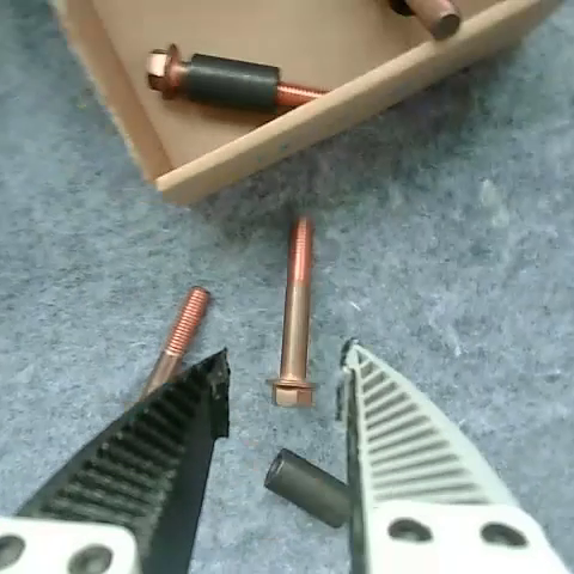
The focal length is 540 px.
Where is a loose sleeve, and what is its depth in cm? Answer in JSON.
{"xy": [309, 484], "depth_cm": 21.5}
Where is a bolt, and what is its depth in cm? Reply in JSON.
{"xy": [294, 305], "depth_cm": 21.5}
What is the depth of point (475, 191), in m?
0.216
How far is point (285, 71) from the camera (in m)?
0.218
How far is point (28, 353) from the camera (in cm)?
23.5
